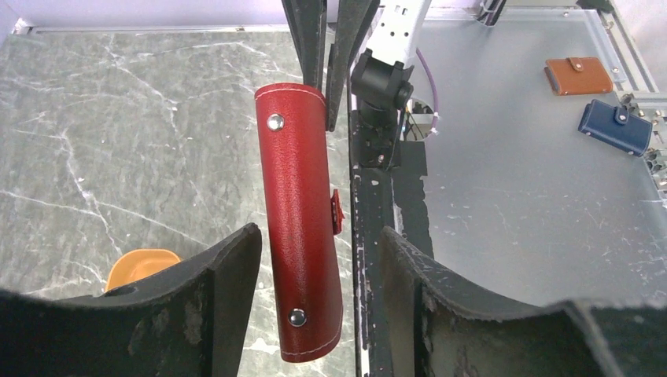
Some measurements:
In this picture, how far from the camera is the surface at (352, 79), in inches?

19.3in

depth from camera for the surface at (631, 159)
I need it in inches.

22.6in

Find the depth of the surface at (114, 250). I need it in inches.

20.3in

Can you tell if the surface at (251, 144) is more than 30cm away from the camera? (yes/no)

Yes

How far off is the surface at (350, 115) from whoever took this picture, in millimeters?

612mm

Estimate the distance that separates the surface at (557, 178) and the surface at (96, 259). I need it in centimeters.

74.5cm

